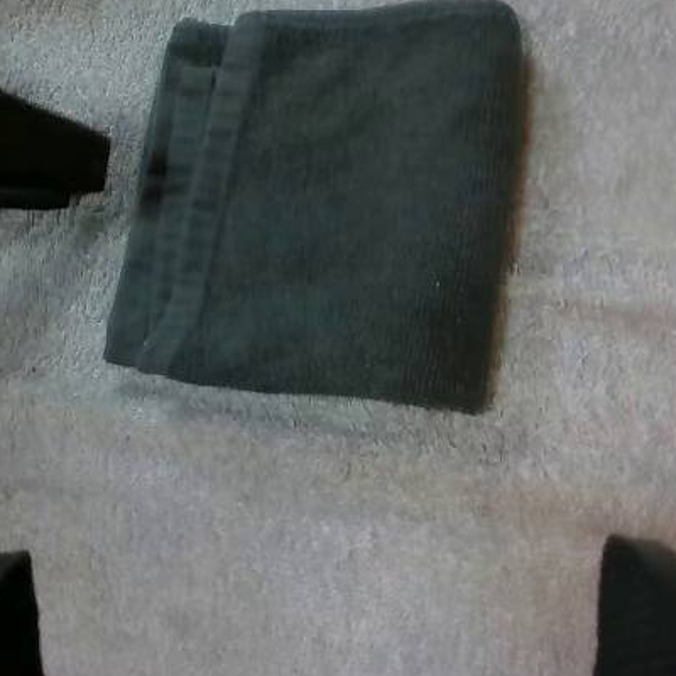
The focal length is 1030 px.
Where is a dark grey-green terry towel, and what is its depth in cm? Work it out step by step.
Pixel: (318, 247)
Opposite edges: (297, 393), (340, 12)
Size in the image = sqrt((340 - 297)^2 + (393 - 12)^2) = 383 px
Real size: about 14.2 cm
Depth = focal length * real size / size in the image = 1030 * 14.2 / 383 = 38.2 cm
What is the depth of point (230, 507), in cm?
36.6
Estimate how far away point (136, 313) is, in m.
0.386
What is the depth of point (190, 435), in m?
0.377
